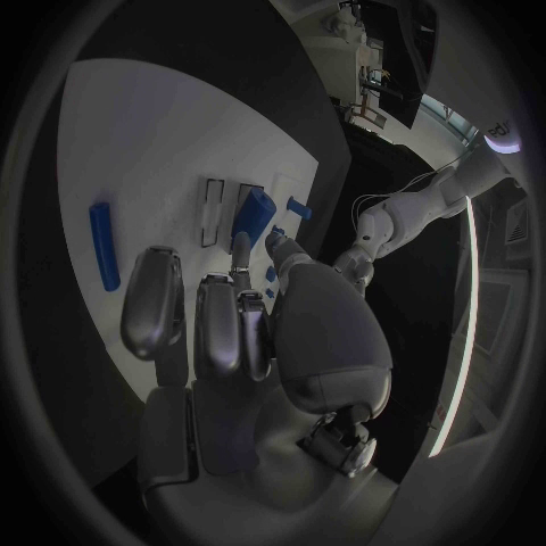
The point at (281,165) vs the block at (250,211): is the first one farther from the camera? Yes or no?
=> yes
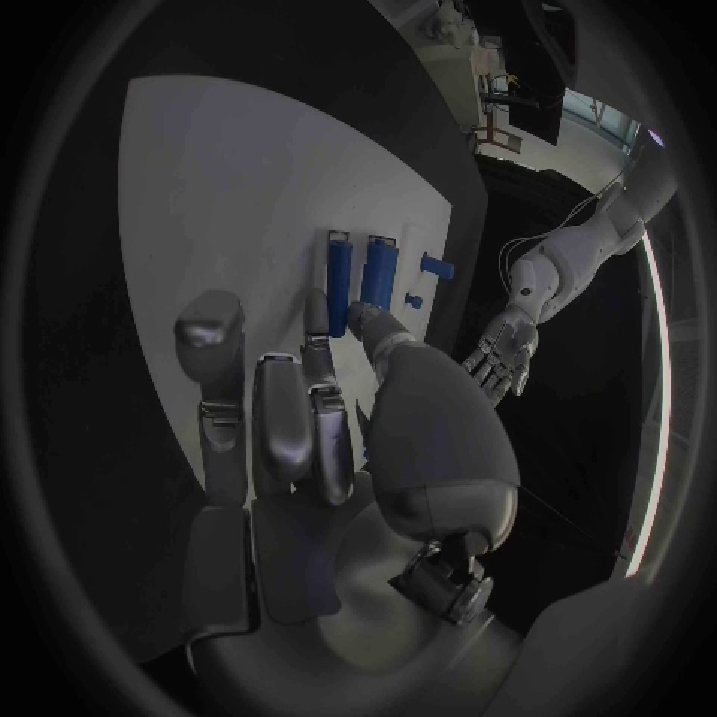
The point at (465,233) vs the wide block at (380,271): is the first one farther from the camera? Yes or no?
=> yes
